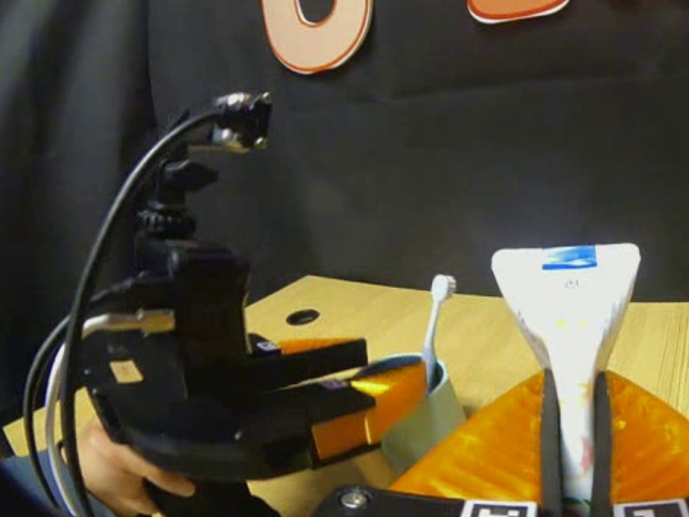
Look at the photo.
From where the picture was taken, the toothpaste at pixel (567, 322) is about 13.3 cm away.
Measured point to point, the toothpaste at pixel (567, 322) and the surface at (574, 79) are 36.2 cm apart.
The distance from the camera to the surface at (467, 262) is 61.0 cm.
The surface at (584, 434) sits 10.0 cm from the camera.
